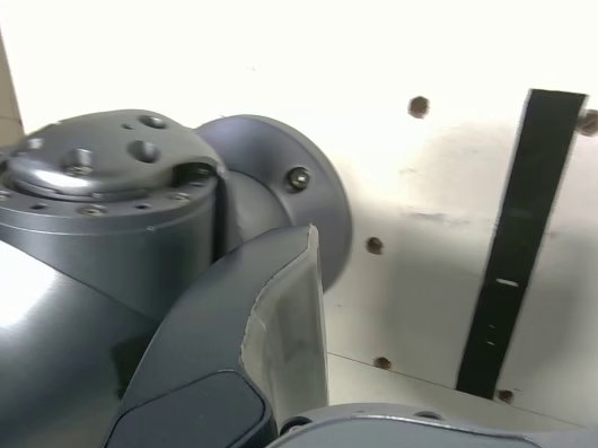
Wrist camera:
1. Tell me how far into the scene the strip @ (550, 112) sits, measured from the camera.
~166 mm
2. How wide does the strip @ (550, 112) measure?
~19 mm
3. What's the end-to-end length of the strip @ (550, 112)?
~148 mm
